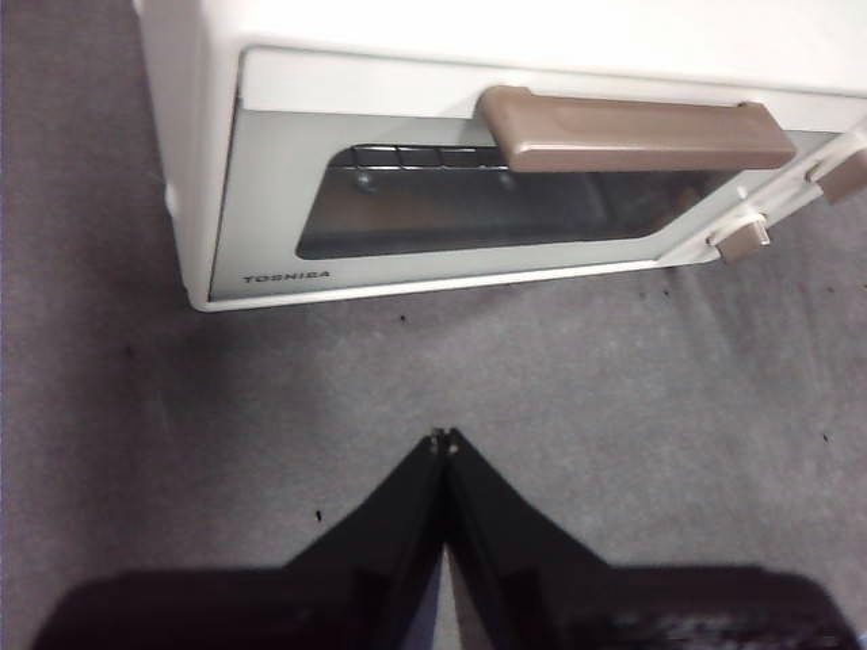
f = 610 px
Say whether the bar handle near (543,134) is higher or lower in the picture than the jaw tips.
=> higher
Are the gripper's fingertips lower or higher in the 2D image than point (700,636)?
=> higher
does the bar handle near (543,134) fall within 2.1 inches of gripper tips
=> no
